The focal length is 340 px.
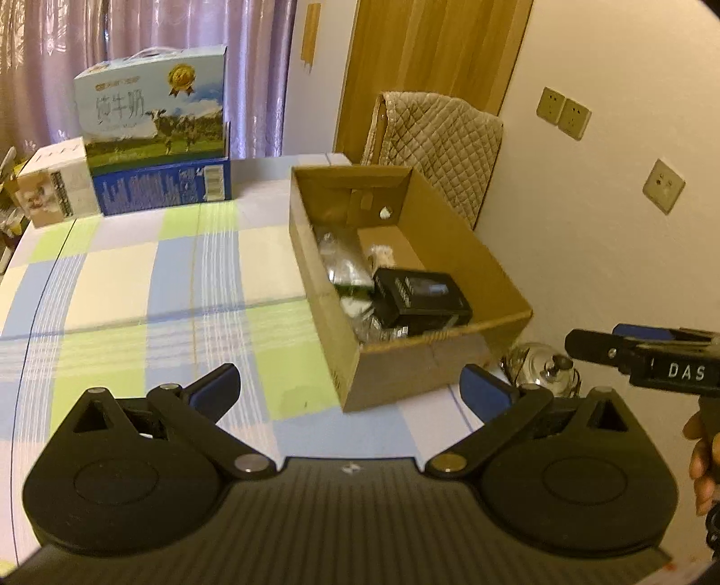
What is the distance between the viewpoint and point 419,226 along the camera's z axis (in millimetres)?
550

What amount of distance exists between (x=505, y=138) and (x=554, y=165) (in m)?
0.208

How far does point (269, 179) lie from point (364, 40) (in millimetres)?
398

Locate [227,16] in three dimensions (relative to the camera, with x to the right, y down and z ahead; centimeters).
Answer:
(-53.4, -114.8, 100.4)

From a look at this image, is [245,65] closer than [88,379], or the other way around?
[88,379]

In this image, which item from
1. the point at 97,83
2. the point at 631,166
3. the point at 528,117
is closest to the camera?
the point at 97,83

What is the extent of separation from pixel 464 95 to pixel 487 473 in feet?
3.169

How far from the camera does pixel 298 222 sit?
0.456m

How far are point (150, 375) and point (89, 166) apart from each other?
1.387ft

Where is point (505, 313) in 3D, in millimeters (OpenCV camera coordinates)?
(183, 32, 376)

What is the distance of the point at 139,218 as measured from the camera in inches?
21.46

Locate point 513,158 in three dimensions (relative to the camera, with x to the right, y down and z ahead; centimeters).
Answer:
(47.6, -38.2, 86.7)

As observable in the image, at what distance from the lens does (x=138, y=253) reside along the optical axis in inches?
19.08

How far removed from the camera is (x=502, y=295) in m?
0.376

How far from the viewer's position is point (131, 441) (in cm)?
5.7

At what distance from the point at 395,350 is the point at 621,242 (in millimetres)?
677

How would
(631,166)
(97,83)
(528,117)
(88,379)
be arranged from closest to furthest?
(88,379) < (97,83) < (631,166) < (528,117)

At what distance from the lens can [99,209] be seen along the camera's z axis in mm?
525

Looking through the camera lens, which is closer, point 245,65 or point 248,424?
point 248,424

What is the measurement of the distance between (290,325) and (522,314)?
0.962 ft

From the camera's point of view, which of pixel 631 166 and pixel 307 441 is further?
pixel 631 166

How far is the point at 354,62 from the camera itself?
2.153 ft

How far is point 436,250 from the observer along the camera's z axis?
1.678 ft
